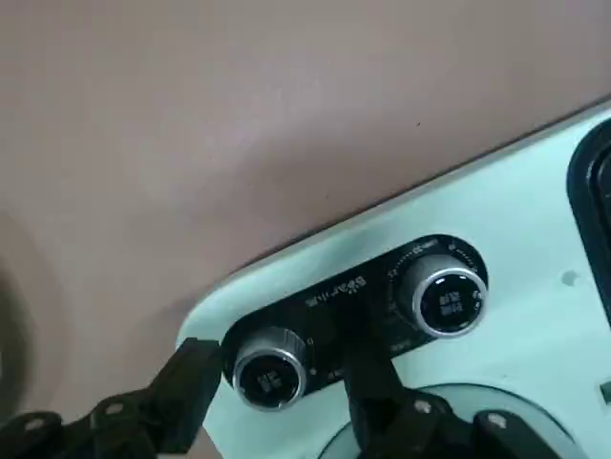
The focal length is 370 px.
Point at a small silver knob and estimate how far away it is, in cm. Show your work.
Location: (270, 375)
Edges: (269, 328), (269, 410)
Size in the image = 410 − 328 = 82 px
True size ≈ 3.6 cm
Distance = focal length × true size ÷ size in the image = 370 × 3.6 ÷ 82 = 16.2 cm
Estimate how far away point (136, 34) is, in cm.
19.7
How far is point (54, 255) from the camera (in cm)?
22.1
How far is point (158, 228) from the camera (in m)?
0.22
